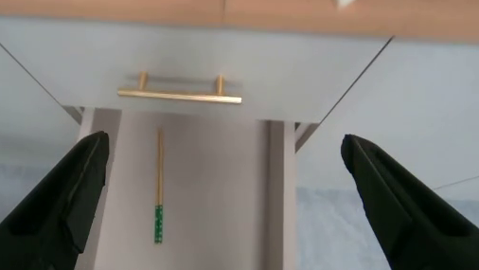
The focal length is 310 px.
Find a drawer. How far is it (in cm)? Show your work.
Position in the image: (292, 71)
Edge pixels: (19, 61), (353, 81)
Span in the image = √((353 − 19)² + (81 − 61)²) = 335 px
True span ≈ 40.9 cm
Depth = focal length × true span ÷ span in the image = 310 × 40.9 ÷ 335 = 37.8 cm
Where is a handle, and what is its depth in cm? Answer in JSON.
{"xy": [218, 97], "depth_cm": 37.4}
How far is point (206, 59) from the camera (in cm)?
34.9
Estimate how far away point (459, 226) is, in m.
0.078
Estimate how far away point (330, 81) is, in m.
0.378
